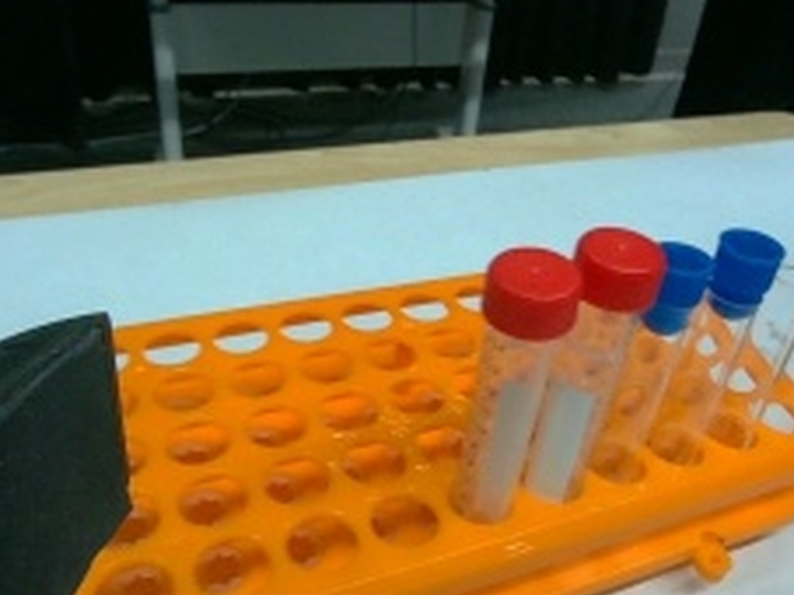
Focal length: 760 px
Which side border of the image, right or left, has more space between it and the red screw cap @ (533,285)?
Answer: left
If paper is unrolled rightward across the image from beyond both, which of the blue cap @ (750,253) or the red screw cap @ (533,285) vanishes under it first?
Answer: the red screw cap
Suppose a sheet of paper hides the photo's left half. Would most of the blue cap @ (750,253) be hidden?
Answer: no
